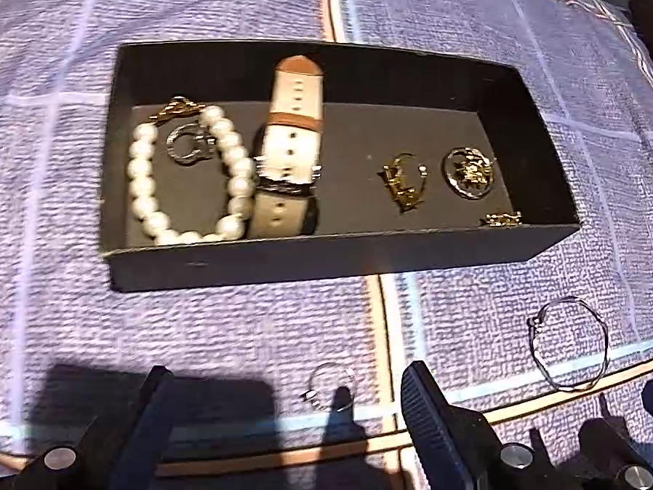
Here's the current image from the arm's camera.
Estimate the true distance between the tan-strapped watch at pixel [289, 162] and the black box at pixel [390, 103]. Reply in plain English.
Measured in 3D, the distance from the tan-strapped watch at pixel [289, 162] to the black box at pixel [390, 103] is 114 millimetres.
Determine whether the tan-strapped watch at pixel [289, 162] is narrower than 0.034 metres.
yep
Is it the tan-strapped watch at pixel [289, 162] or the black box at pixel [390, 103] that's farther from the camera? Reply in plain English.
Measured from the camera, the farther of the tan-strapped watch at pixel [289, 162] and the black box at pixel [390, 103] is the black box.
